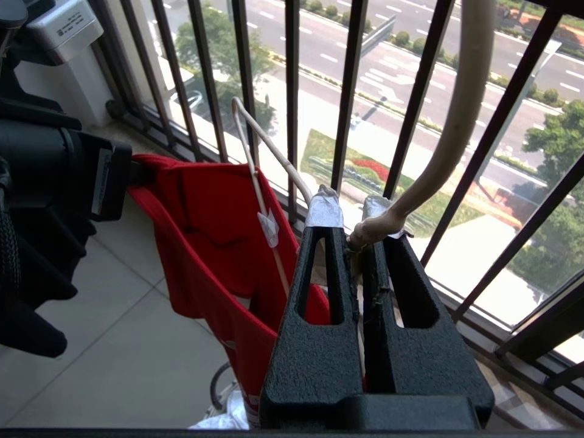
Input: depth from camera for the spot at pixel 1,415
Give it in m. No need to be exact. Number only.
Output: 1.2
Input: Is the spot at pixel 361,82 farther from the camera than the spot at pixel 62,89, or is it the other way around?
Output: spot at pixel 62,89
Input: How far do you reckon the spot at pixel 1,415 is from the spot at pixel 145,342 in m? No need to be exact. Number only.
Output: 0.4
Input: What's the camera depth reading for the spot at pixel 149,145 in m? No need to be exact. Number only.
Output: 1.4
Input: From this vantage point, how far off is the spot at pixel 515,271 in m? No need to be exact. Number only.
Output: 0.8
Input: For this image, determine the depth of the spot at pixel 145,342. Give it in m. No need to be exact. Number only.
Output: 1.3
